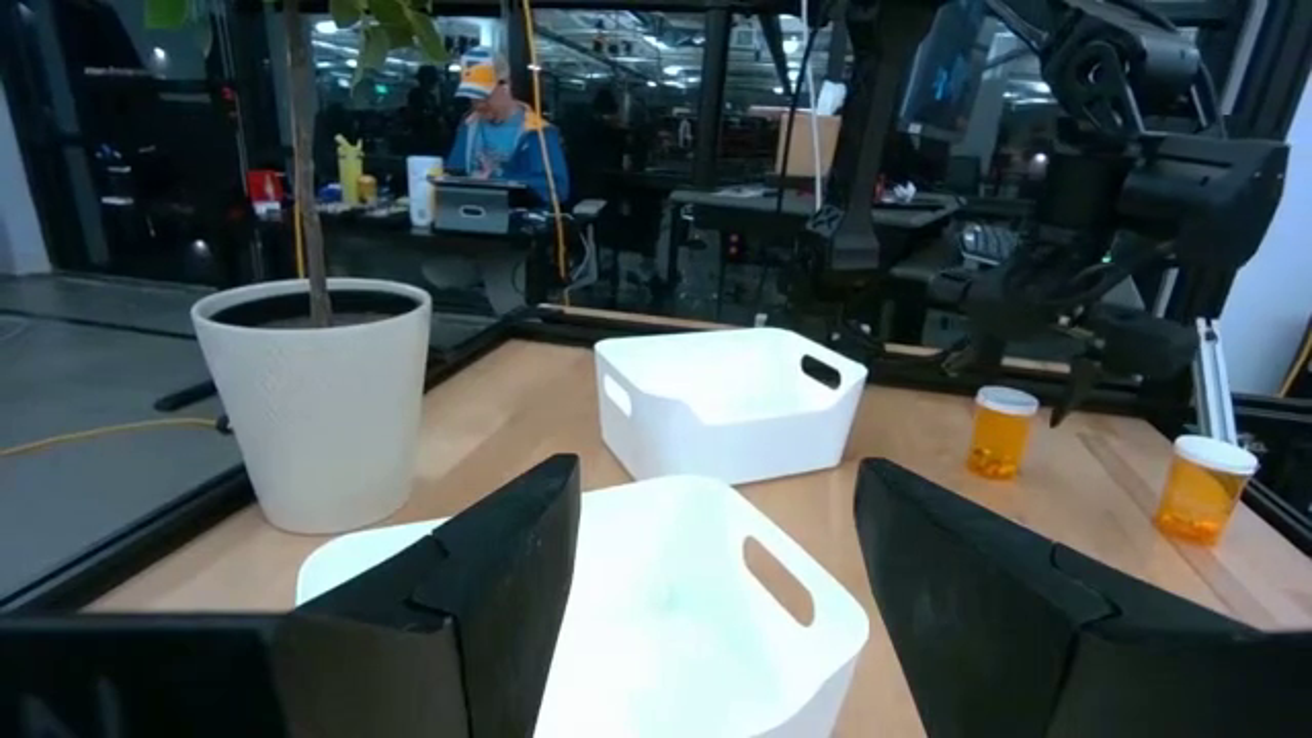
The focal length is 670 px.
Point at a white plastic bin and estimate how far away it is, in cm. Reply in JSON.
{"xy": [712, 437], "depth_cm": 46.4}
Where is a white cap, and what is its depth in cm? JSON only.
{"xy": [1200, 449], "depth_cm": 45.9}
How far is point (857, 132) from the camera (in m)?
0.650
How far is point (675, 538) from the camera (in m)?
0.341
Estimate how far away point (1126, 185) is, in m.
0.420
